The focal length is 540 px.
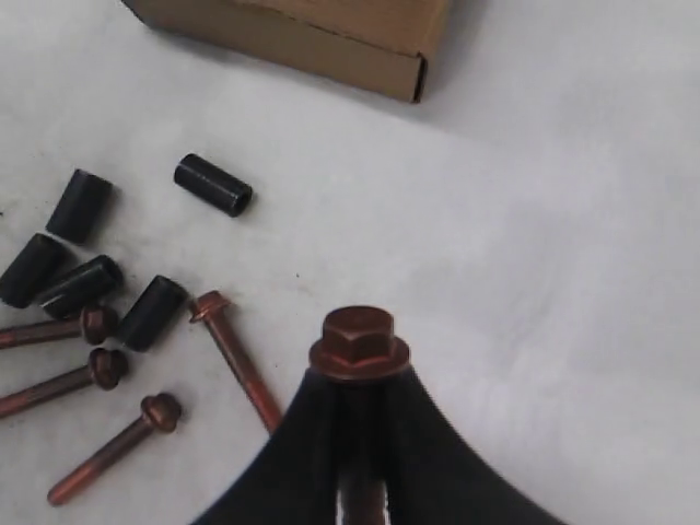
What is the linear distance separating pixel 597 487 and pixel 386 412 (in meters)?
0.192

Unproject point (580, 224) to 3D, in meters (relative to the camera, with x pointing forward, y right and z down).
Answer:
(0.255, 0.107, -0.007)

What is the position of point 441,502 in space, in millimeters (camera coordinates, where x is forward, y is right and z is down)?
(68, 11, 33)

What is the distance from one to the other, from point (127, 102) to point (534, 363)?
0.785ft

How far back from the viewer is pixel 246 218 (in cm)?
26.8

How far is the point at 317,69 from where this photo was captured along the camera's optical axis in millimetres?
269

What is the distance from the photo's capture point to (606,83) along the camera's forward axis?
0.264 metres

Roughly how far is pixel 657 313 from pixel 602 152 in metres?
0.078

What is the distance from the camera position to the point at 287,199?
268 millimetres

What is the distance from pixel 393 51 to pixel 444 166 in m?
0.064

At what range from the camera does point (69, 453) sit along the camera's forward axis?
258 mm

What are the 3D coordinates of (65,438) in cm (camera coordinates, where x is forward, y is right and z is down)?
(25.9, -13.8, 9.5)

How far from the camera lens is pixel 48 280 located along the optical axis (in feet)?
0.865

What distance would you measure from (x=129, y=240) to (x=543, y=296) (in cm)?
20.3

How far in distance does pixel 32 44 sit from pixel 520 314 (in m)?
0.285

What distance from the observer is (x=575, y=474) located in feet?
0.782

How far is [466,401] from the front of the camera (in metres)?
0.249

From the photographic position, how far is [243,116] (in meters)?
0.275
